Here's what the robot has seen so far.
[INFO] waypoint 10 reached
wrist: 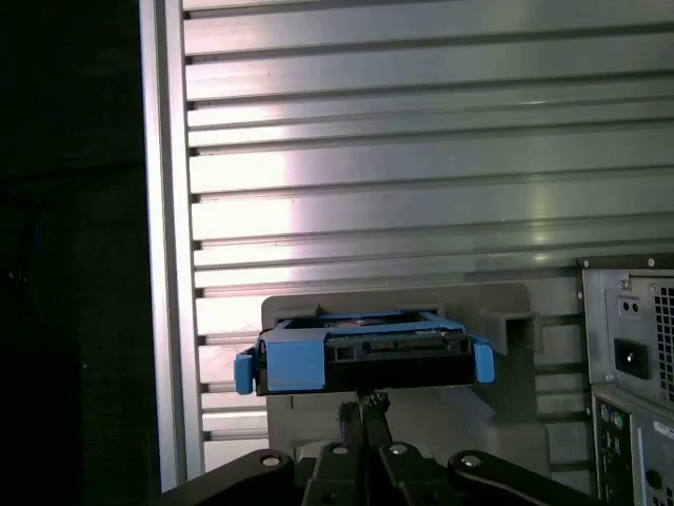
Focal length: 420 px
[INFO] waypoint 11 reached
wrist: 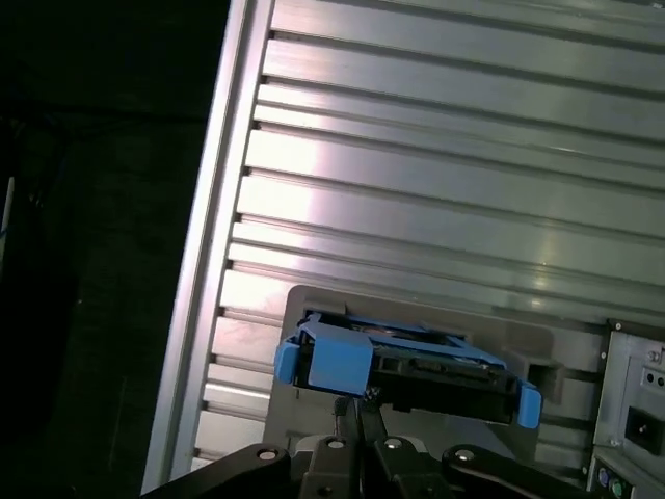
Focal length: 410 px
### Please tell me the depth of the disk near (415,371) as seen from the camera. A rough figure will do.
19 cm

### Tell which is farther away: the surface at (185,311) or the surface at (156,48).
The surface at (156,48)

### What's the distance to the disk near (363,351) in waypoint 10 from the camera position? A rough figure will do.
19 cm

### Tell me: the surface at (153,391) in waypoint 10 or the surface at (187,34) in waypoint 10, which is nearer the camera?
The surface at (187,34) in waypoint 10

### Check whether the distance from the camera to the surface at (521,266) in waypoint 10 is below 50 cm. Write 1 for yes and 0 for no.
1

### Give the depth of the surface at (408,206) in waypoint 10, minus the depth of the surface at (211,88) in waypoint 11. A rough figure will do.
-80 cm

